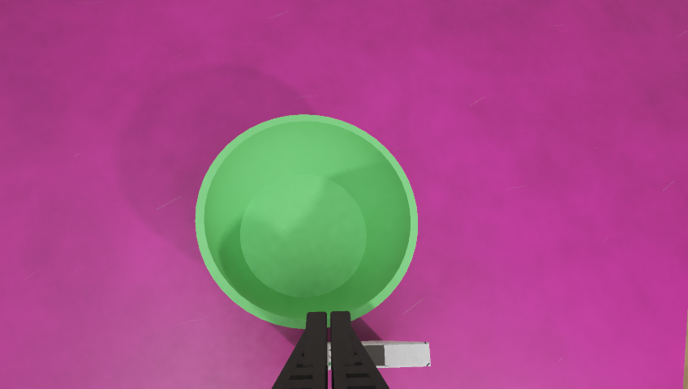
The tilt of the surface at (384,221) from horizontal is 68°.
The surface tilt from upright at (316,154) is 22°.
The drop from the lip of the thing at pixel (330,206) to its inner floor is 2.0 inches.
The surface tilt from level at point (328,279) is 0°.
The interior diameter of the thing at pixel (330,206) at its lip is 4.7 inches.
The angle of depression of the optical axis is 69°.
